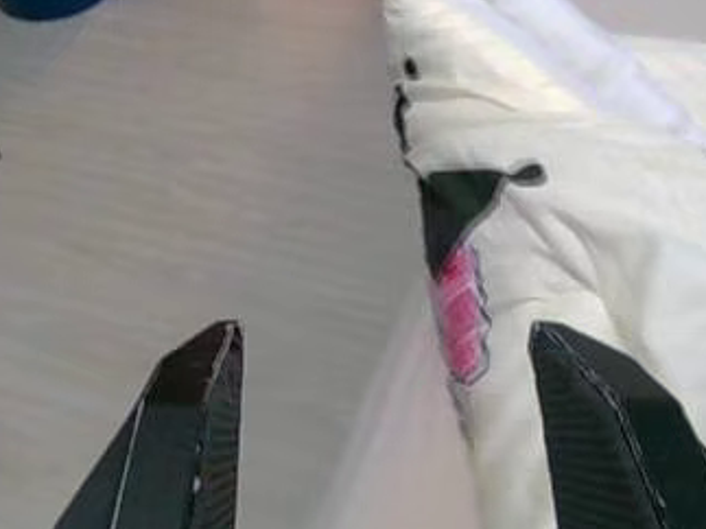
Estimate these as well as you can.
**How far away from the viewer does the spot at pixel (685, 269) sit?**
About 38.1 cm

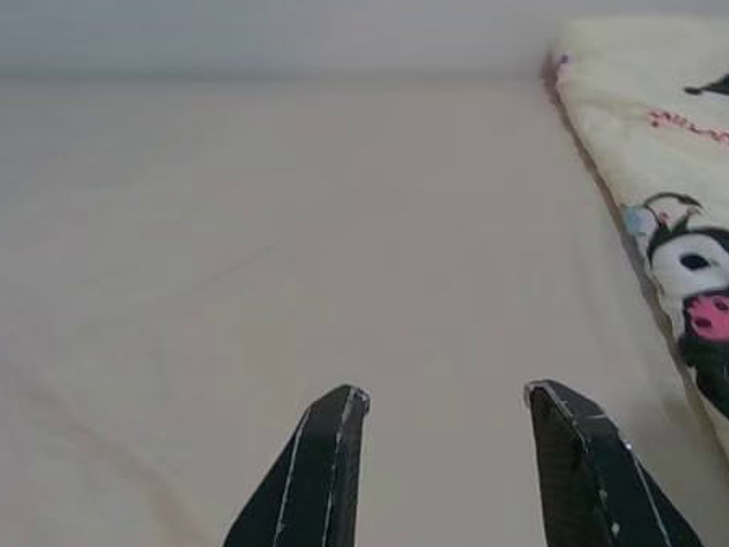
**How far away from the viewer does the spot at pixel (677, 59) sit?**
About 80.5 cm

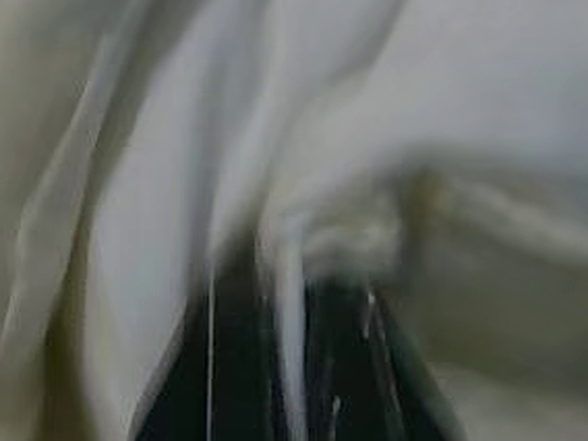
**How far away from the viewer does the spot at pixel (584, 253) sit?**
About 11.0 cm

